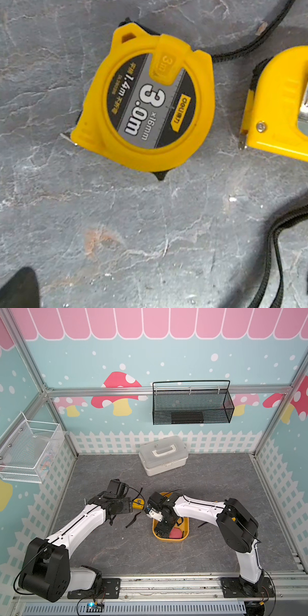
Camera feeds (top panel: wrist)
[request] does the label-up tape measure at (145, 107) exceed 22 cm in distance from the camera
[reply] nope
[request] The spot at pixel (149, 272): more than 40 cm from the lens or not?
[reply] nope
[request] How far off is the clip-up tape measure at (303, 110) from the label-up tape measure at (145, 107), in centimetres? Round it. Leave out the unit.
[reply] 8
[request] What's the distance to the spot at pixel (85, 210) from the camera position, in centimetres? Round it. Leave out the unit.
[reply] 19
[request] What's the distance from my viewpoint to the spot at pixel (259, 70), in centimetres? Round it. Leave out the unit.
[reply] 17
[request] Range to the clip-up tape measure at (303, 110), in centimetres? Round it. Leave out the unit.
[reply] 16
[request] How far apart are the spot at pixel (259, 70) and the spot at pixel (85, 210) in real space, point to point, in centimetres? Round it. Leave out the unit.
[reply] 11
